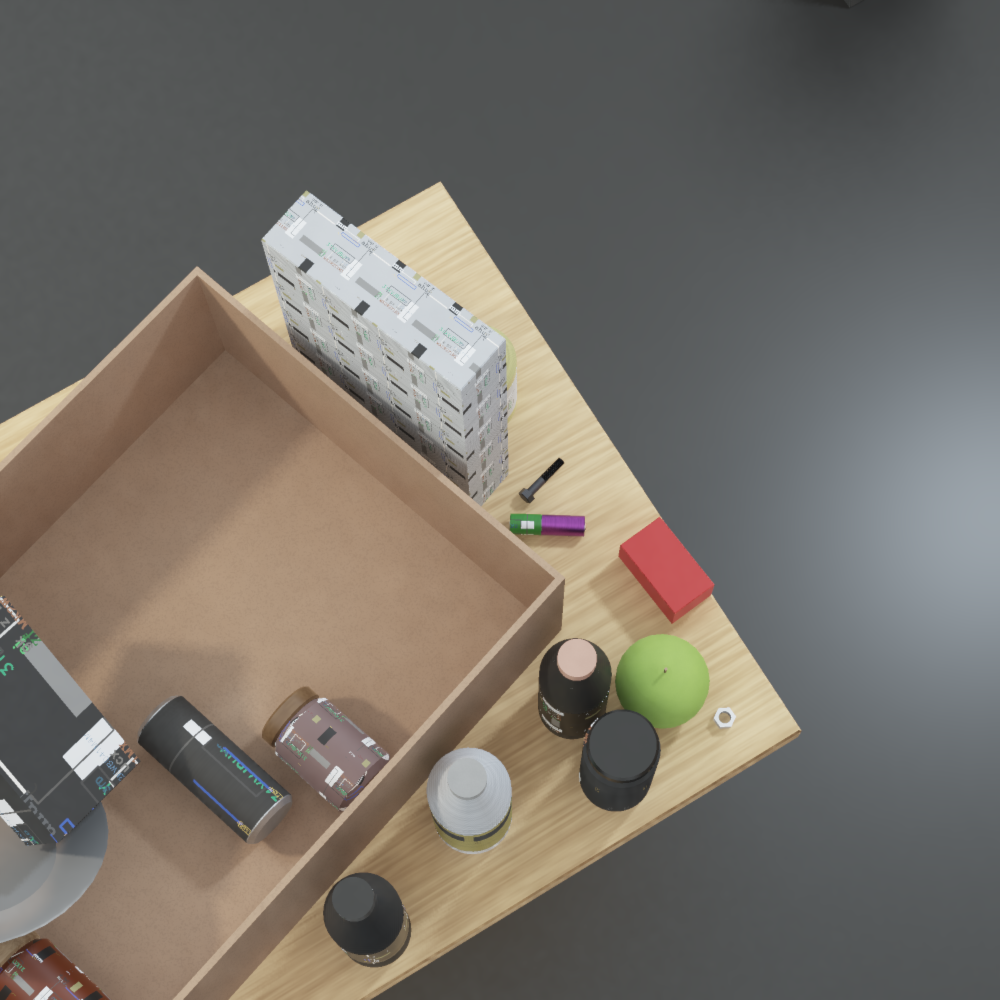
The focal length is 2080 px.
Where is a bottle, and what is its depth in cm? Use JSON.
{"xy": [367, 919], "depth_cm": 151.2}
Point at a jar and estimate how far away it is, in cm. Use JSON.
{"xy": [324, 747], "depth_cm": 168.8}
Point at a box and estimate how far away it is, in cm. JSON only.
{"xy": [394, 344], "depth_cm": 152.8}
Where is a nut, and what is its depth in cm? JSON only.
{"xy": [721, 724], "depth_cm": 174.7}
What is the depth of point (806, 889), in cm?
248.0
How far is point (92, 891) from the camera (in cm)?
171.7
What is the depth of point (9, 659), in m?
1.615
